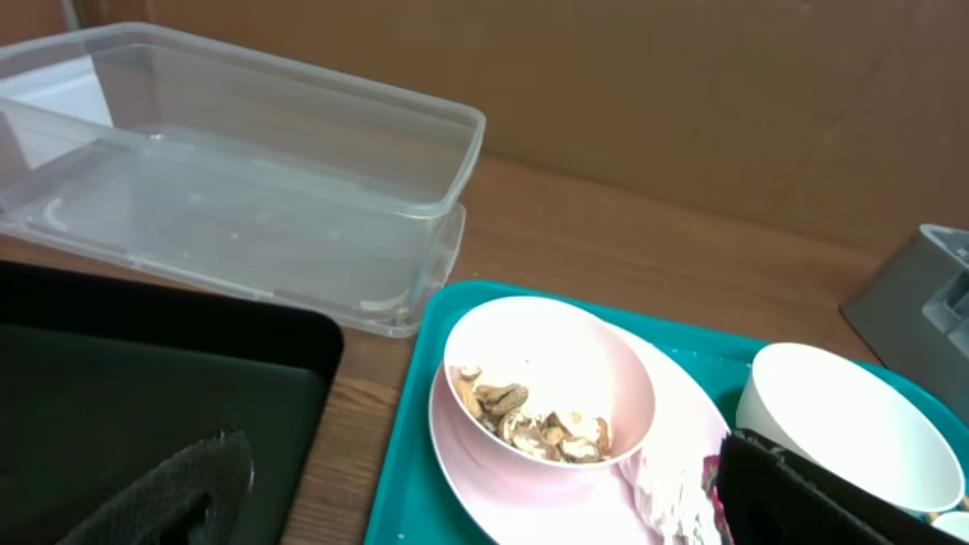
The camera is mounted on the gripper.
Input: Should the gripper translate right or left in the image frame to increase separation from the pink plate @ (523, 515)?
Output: Left
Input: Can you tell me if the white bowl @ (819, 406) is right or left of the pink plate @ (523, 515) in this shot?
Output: Right
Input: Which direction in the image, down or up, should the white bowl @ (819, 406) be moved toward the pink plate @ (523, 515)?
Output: Down
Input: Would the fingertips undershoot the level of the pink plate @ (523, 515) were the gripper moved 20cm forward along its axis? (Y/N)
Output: N
